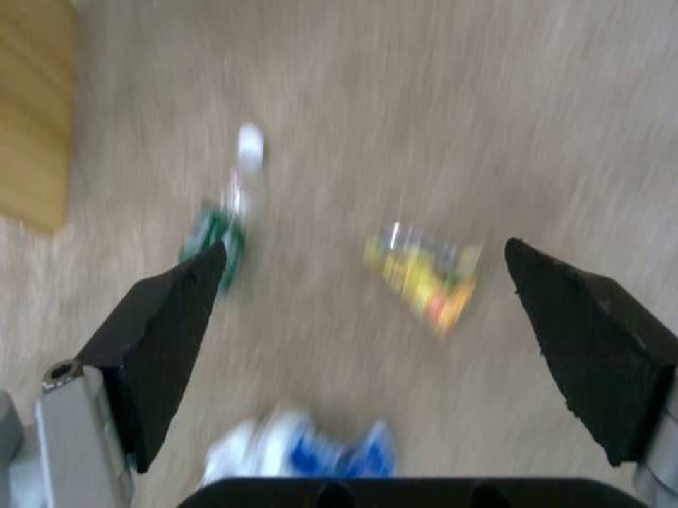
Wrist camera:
**What depth does the camera see the white-and-blue paper wad at pixel (304, 444) at? (in centimetres) Just the number.**
27.5

**is the spot at pixel (80, 218) more distant from the lens than the yellow crumpled wrapper at pixel (424, 275)**
yes

**So which is further, the spot at pixel (93, 80) or the spot at pixel (460, 101)?**
spot at pixel (93, 80)

**Measure the straight-line distance from the yellow crumpled wrapper at pixel (424, 275) to the white-and-blue paper wad at pixel (304, 444). (in centimetres) Just the number.**
15.4

**Please tell me whether the spot at pixel (62, 61) or the spot at pixel (203, 81) is farther from the camera.**
spot at pixel (62, 61)

**What's the depth of the spot at pixel (218, 327) in this frame? (in centimetres) Just the number.**
39.1

**What's the 3D distance the spot at pixel (218, 327) to the spot at pixel (619, 171)? (in centimetres) Just the number.**
42.3

**Camera-to-spot at pixel (619, 171) range? (in centimetres) Just the number.**
31.1

